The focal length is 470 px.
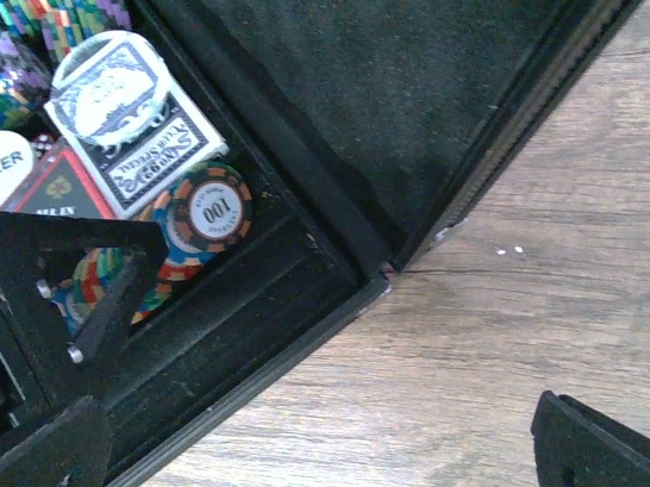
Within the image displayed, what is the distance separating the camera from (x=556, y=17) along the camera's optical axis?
90 mm

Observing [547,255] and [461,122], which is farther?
[547,255]

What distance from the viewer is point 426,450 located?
7.91 inches

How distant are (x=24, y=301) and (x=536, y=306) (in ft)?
0.645

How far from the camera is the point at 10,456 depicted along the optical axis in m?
0.065

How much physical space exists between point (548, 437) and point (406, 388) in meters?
0.123

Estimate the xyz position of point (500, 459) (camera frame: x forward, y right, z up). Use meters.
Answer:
(0.196, 0.075, -0.092)

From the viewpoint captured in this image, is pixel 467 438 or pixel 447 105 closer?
pixel 447 105

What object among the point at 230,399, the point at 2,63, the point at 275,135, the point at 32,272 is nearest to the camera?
the point at 32,272

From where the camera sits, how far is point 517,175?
0.740ft

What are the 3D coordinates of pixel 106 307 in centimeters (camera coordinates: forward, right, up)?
(15.2, -7.3, -2.2)

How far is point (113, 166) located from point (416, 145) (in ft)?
0.506

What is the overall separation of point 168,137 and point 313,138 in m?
0.079

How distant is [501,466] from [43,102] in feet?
0.972

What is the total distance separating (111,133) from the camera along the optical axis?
23.1 cm

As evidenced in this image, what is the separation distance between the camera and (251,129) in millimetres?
215

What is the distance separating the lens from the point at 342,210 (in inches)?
7.59

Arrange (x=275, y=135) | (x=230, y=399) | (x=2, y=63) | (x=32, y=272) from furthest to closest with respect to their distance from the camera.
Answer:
(x=2, y=63)
(x=275, y=135)
(x=230, y=399)
(x=32, y=272)

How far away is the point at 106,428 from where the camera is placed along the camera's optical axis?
0.307 feet

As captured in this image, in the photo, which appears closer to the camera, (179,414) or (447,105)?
(447,105)

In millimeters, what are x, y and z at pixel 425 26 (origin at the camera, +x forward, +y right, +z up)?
(130, 28, 60)

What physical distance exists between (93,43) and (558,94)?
0.232m

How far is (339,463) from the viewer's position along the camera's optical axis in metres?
0.205
